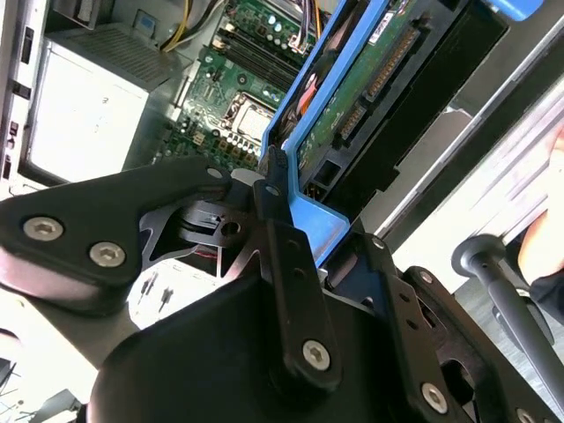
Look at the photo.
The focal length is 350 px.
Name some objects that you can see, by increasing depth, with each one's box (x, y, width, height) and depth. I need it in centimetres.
1. green motherboard: [298, 0, 121, 174]; 11.1 cm
2. green motherboard: [152, 0, 155, 171]; 41.2 cm
3. black metal rod: [467, 253, 97, 159]; 45.9 cm

